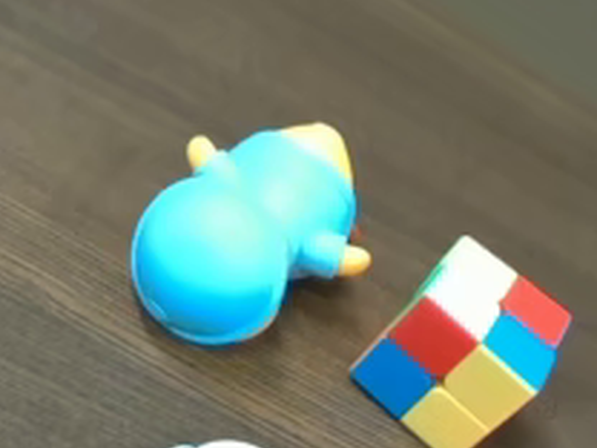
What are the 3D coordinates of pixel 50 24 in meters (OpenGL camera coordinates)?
(-0.107, 0.086, -0.408)

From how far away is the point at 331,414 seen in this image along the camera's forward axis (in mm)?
321

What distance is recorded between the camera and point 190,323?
0.973ft

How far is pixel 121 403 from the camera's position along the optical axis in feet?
0.93

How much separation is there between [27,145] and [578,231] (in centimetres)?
29.5

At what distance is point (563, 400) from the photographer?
1.277 ft

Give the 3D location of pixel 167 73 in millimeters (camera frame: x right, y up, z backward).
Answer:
(-59, 67, -423)

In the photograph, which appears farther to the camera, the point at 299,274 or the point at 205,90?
the point at 205,90

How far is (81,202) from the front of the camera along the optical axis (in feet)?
1.11

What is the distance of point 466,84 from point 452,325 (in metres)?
0.29

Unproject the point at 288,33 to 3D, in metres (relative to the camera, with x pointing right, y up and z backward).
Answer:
(-0.006, 0.100, -0.503)

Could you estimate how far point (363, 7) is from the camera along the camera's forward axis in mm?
573

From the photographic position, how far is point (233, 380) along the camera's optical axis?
31.1cm

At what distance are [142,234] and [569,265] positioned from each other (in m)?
0.25

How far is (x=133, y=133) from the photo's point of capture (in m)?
0.38

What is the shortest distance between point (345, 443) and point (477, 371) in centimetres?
5.1

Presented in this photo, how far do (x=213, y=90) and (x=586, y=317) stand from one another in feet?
0.67

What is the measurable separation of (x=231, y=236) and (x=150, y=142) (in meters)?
0.10

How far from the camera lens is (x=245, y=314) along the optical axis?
295 millimetres
